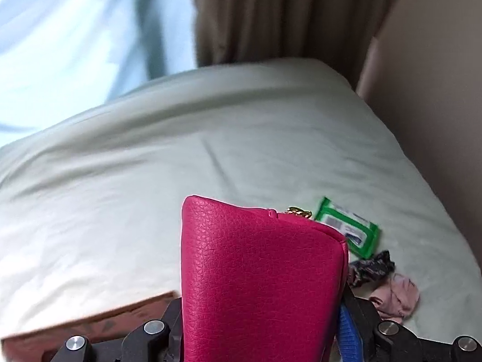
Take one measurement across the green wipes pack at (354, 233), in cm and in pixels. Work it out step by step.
True size: about 12.1 cm
Edge pixels: (316, 212), (375, 245)
Apparent size = sqrt((375 - 316)^2 + (245 - 212)^2) = 68 px
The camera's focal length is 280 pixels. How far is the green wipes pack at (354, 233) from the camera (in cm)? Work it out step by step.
Depth = focal length * true size / apparent size = 280 * 12.1 / 68 = 49.8 cm
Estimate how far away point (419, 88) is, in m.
0.608
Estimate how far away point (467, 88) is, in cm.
47.0
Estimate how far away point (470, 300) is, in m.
0.415
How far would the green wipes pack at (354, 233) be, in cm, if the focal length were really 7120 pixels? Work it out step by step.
Depth = focal length * true size / apparent size = 7120 * 12.1 / 68 = 1266.9 cm
